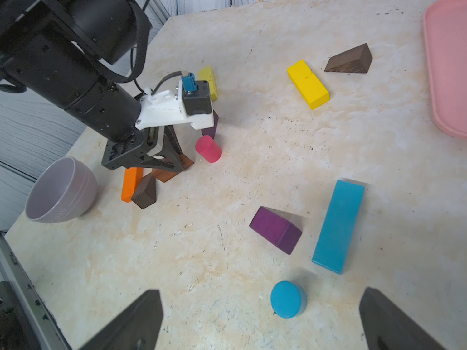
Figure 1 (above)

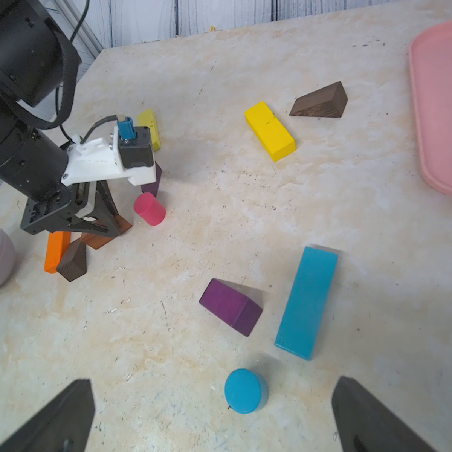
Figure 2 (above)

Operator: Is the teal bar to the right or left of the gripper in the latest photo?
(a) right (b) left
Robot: a
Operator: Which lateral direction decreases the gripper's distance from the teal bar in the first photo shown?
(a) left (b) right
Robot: b
